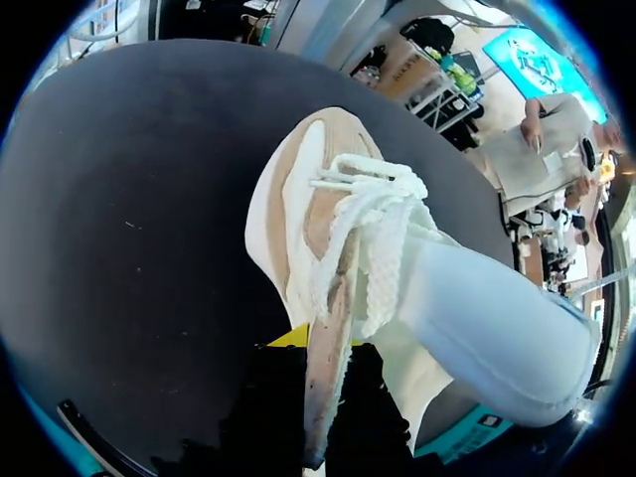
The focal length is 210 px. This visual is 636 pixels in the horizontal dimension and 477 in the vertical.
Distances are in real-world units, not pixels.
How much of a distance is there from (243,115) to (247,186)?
0.309 feet

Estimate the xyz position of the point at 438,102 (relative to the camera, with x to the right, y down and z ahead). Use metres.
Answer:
(1.083, -1.242, 1.312)

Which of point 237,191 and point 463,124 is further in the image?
point 463,124

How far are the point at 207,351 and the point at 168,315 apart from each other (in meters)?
0.04

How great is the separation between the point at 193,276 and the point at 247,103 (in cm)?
20.1

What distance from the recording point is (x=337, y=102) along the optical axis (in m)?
0.26

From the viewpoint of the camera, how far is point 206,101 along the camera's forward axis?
0.18m

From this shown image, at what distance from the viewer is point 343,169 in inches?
3.99

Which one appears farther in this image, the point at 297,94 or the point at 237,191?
the point at 297,94

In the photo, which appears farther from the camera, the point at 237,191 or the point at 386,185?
the point at 237,191

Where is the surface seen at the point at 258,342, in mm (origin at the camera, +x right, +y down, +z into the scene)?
(-47, 81, 154)

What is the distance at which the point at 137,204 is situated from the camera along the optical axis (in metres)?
0.13

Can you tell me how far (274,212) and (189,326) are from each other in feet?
0.37

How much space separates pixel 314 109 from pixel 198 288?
0.25 metres

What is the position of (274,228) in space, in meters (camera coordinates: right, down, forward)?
(-0.024, -0.009, 0.122)

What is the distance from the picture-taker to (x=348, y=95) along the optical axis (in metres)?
0.28

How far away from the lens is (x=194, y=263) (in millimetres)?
148

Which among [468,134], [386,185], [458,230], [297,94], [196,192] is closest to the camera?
[386,185]

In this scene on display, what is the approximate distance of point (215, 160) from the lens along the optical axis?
17.2 centimetres

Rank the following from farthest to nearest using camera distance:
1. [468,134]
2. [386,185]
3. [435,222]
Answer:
[468,134]
[435,222]
[386,185]

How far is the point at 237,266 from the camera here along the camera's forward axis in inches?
6.36

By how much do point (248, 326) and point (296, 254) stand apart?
0.291 ft

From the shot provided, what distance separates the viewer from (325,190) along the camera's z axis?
100 millimetres
